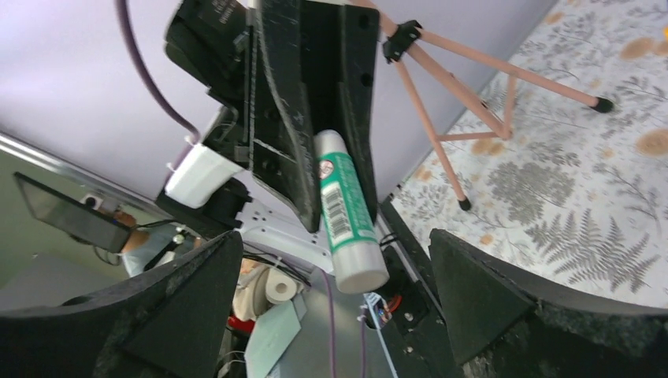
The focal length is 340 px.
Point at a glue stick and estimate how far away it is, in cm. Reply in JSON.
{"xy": [347, 221], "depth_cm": 13.3}
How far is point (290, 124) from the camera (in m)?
0.161
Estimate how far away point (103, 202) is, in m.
0.783
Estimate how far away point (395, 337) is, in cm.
61.3
